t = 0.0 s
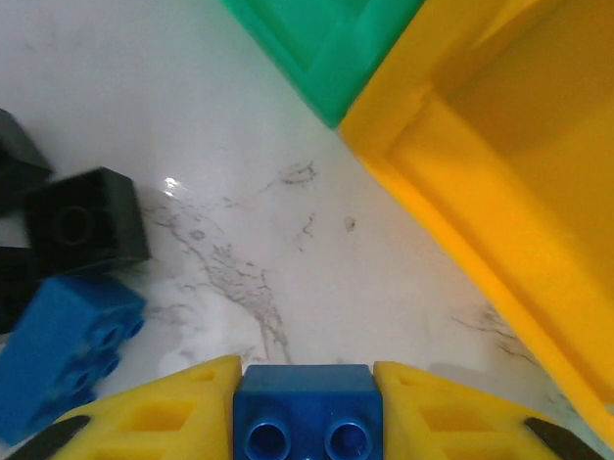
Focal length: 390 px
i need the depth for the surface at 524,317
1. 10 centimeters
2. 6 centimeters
1. 10 centimeters
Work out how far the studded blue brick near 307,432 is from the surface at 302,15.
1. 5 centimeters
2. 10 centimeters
2. 10 centimeters
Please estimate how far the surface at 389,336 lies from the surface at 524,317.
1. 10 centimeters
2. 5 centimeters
2. 5 centimeters
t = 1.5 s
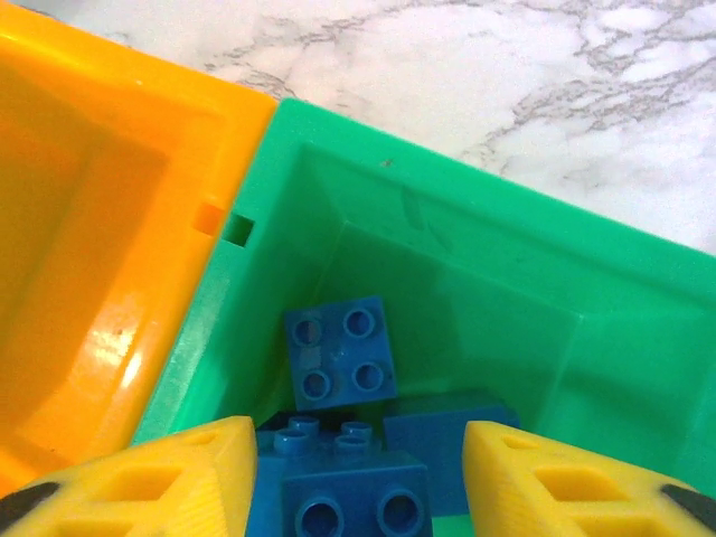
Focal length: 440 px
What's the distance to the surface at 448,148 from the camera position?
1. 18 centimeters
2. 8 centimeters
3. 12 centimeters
1. 18 centimeters
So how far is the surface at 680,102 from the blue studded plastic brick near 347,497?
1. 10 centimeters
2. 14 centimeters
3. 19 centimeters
3. 19 centimeters
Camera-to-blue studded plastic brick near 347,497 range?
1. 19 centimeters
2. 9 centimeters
2. 9 centimeters
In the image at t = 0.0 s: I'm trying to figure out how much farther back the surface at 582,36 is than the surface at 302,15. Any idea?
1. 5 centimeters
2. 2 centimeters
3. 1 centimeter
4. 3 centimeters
4. 3 centimeters
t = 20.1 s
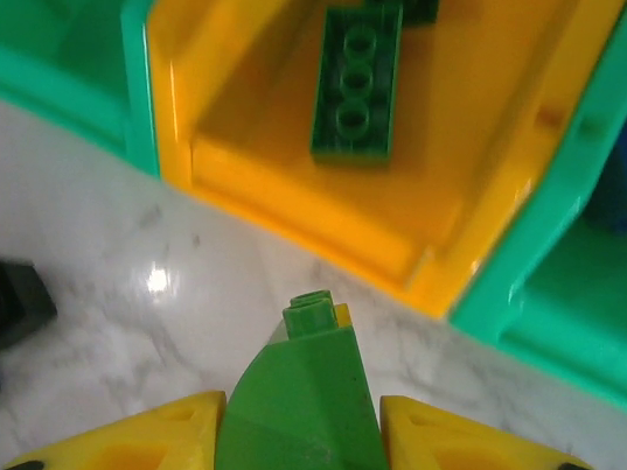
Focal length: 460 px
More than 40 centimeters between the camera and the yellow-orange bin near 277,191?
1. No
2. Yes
1. No
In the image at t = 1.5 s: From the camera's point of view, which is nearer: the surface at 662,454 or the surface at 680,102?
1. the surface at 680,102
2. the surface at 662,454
2. the surface at 662,454
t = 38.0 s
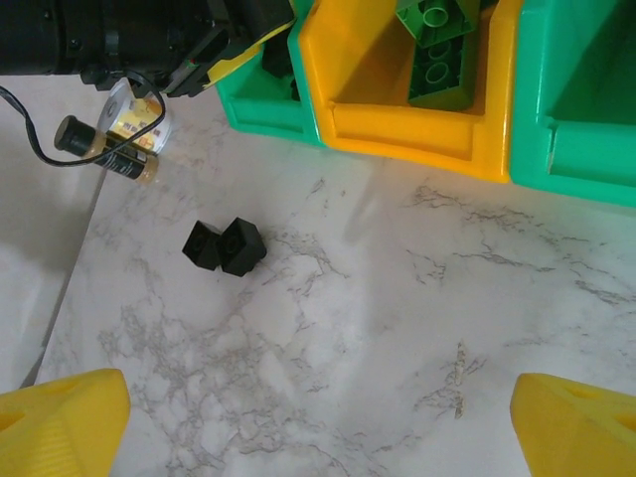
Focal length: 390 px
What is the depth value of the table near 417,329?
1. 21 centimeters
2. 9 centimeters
1. 21 centimeters
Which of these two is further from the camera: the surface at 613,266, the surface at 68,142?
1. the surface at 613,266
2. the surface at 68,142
2. the surface at 68,142
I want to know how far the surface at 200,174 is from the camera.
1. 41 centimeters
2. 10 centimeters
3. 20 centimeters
1. 41 centimeters
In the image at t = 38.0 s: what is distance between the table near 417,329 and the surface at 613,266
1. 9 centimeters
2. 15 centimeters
1. 9 centimeters
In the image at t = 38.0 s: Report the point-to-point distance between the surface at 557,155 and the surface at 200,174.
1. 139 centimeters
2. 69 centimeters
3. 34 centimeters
3. 34 centimeters
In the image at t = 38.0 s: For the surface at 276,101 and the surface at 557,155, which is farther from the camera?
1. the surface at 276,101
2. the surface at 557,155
1. the surface at 276,101
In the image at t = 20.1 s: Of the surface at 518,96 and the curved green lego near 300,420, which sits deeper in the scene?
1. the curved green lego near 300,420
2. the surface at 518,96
2. the surface at 518,96
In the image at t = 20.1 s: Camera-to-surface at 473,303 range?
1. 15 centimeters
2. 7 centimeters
1. 15 centimeters
